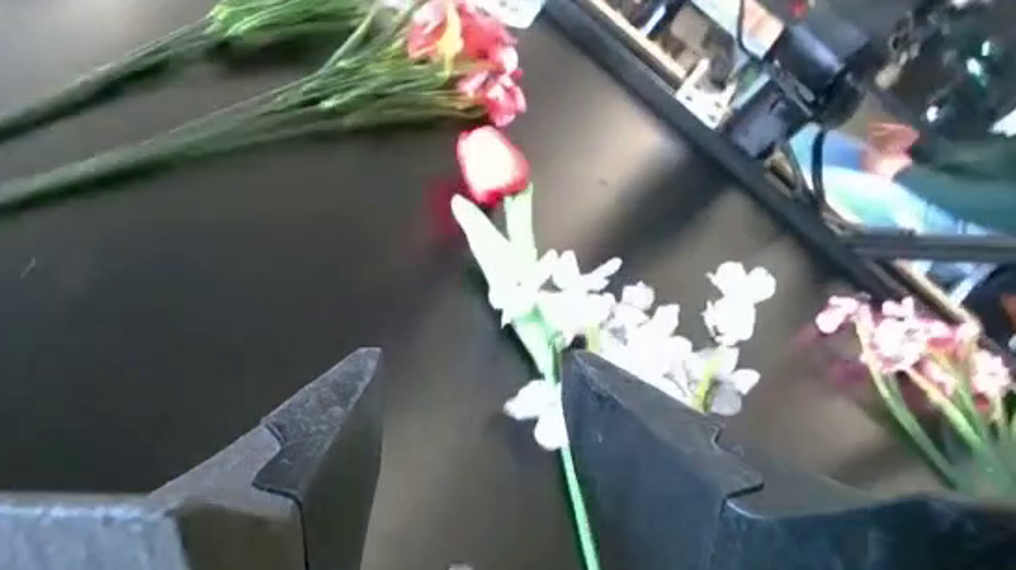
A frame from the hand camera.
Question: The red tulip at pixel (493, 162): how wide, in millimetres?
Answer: I'd say 34 mm.

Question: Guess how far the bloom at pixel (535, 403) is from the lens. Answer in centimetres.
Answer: The bloom at pixel (535, 403) sits about 27.1 cm away.

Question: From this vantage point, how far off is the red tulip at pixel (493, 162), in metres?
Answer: Around 0.339 m.

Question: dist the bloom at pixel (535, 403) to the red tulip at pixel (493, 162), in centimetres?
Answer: About 14.0 cm apart.

